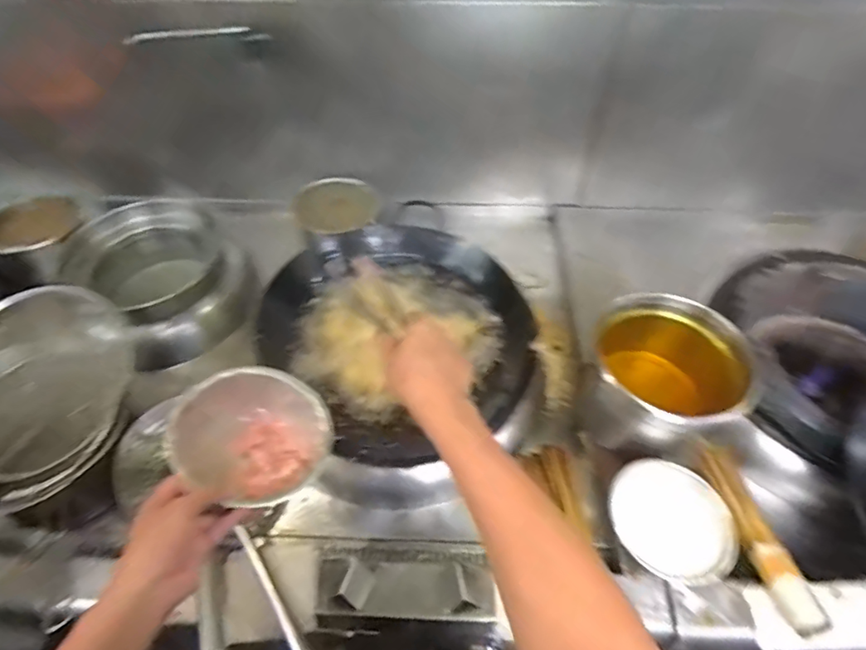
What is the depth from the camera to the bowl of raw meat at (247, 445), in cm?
62.6
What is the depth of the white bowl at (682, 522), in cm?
78.8
